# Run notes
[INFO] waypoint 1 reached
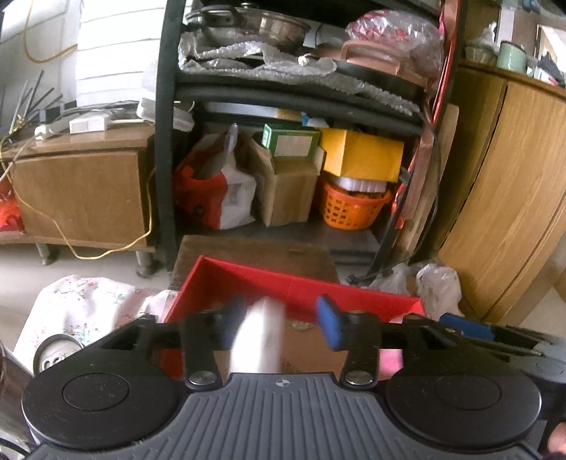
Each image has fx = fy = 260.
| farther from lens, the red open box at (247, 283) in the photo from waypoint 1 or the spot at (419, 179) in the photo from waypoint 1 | The spot at (419, 179) in the photo from waypoint 1 |
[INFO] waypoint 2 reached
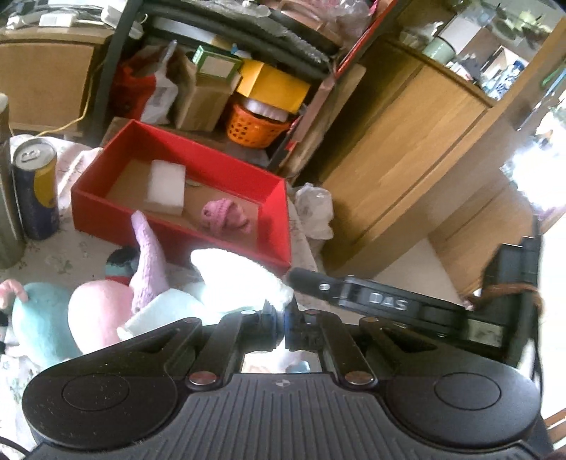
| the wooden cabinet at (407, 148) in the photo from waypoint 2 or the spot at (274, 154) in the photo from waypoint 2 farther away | The spot at (274, 154) in the photo from waypoint 2 |
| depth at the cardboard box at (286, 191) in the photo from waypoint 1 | 65.8 cm |
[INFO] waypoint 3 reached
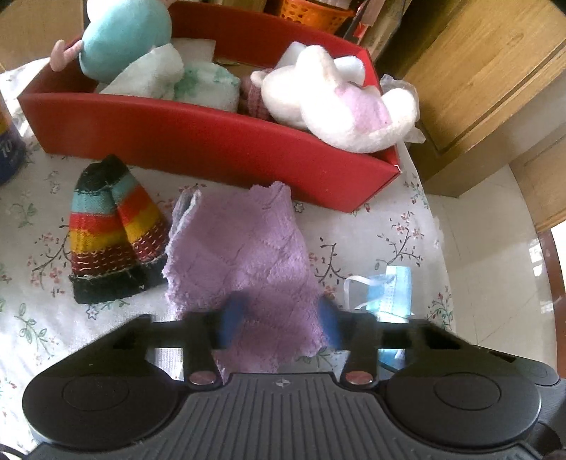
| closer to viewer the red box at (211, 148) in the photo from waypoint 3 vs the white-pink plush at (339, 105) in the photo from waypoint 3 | The white-pink plush |
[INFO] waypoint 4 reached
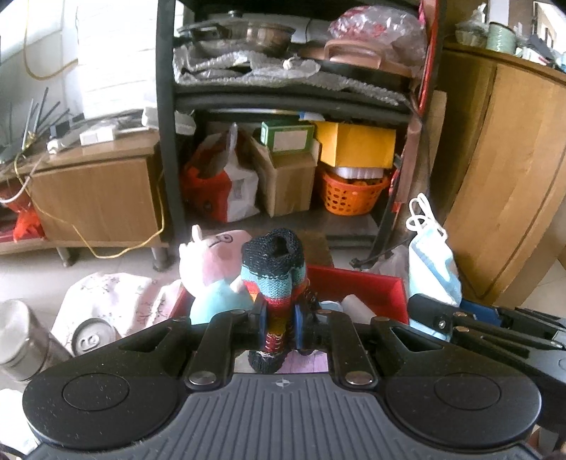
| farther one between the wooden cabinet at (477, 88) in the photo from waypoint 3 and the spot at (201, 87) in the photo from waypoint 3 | The wooden cabinet at (477, 88) in the photo from waypoint 3 |
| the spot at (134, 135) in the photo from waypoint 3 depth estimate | 14.3 cm |
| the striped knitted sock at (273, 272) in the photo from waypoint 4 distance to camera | 11.8 cm |
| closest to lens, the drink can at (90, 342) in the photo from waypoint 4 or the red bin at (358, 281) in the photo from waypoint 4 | The drink can |
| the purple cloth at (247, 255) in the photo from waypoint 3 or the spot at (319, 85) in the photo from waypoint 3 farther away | The purple cloth at (247, 255) in the photo from waypoint 3 |
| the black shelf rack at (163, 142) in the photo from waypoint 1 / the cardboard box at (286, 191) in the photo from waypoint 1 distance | 32.7 cm |
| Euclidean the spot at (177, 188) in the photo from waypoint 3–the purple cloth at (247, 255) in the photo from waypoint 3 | 7.4 cm |
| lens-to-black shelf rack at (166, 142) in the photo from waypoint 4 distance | 48.9 cm |
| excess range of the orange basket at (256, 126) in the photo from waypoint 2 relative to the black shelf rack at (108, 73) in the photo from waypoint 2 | 37.7 cm |
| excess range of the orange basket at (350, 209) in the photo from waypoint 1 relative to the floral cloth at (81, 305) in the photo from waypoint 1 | 45.1 cm |
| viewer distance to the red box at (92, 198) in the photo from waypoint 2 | 23.2 cm |
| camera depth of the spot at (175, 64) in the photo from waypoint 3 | 14.2 cm |
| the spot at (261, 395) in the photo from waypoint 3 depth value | 5.2 cm |
